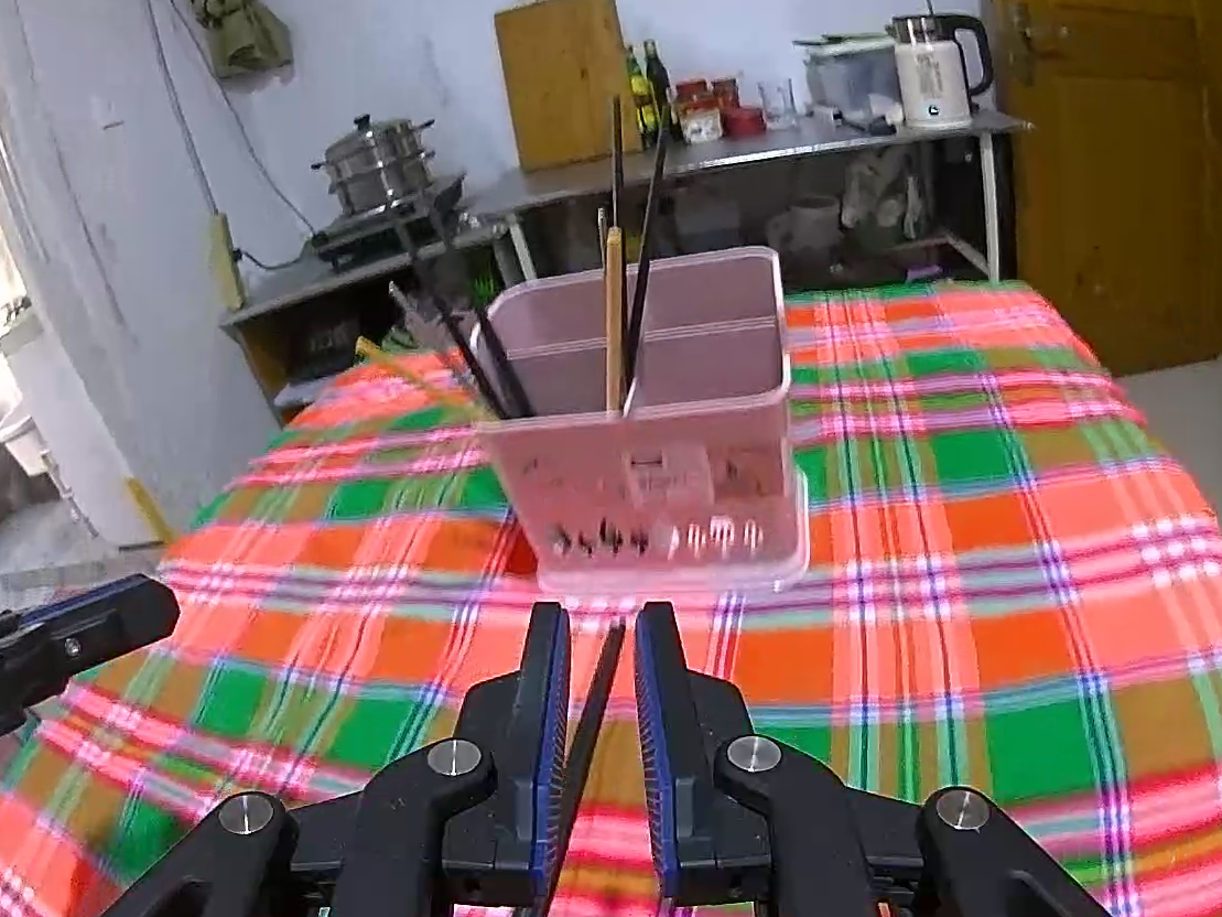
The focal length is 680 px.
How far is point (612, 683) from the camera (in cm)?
30.5
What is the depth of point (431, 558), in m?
0.42
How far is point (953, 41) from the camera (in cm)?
102.6
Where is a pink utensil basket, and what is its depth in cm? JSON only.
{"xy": [683, 493], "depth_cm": 31.3}
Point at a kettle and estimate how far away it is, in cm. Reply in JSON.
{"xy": [928, 55], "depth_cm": 104.6}
